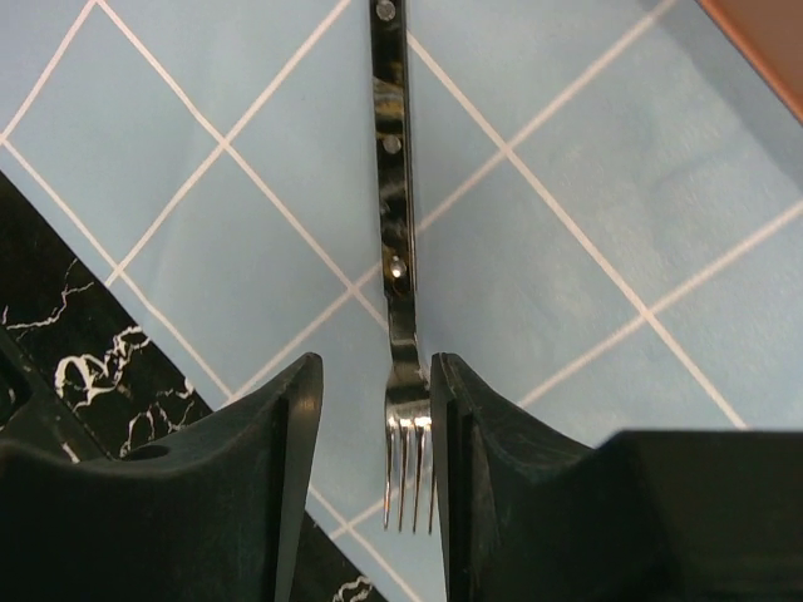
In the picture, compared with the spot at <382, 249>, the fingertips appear lower.
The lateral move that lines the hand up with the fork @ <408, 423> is 1.1 cm right.
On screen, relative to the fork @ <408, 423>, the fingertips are higher.
